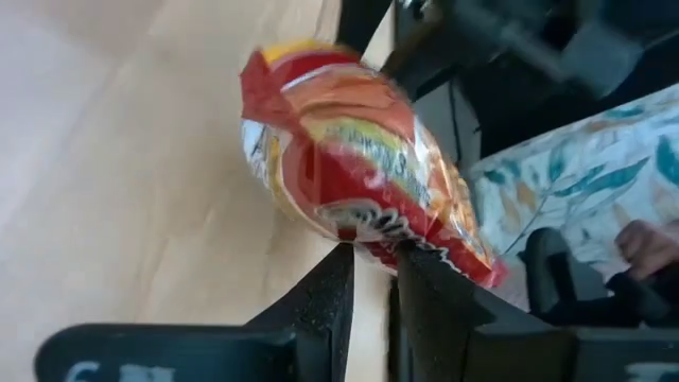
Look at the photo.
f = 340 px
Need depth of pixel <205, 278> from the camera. 147 millimetres.
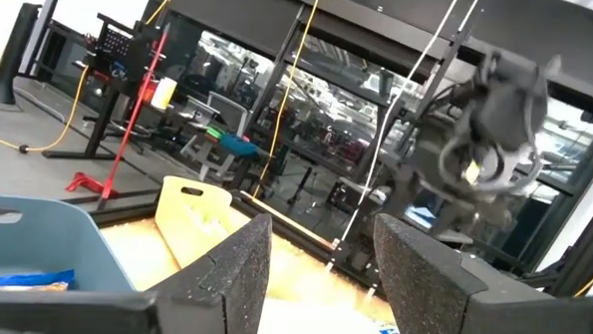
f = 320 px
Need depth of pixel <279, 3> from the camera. 3212 millimetres.
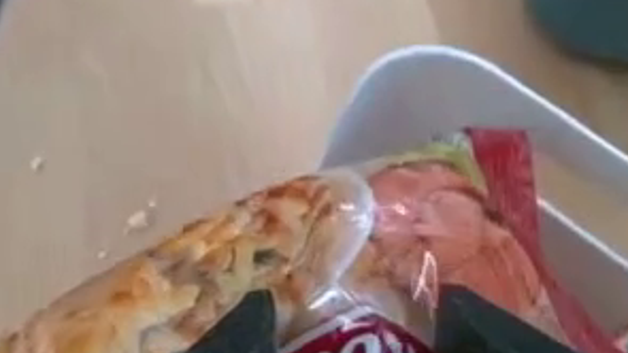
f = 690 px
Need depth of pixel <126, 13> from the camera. 251 millimetres.
